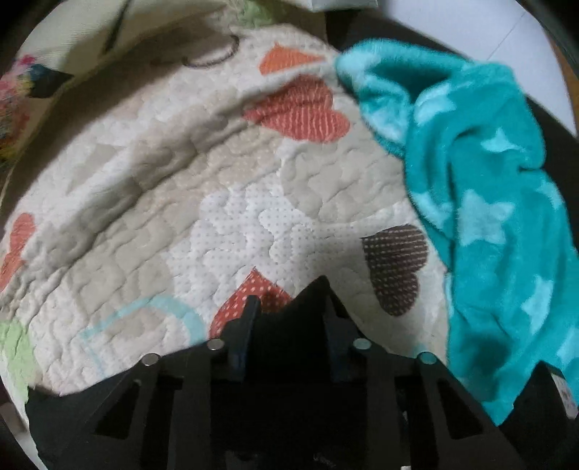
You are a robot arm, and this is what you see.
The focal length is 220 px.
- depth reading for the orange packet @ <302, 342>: Not in the image.
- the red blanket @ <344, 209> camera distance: Not found.
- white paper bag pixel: Can't see any white paper bag.
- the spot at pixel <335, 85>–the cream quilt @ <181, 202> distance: 19.7 cm.
